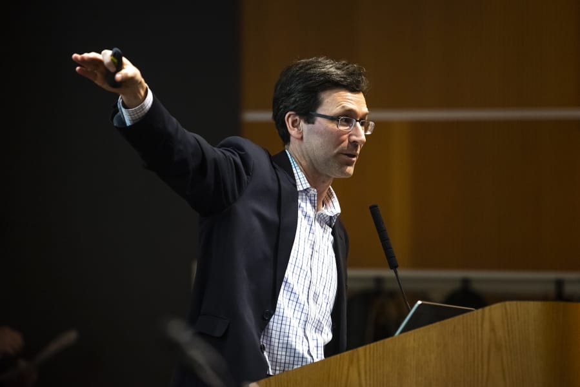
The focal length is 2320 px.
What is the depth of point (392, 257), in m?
4.183
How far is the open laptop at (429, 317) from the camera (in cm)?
388.9
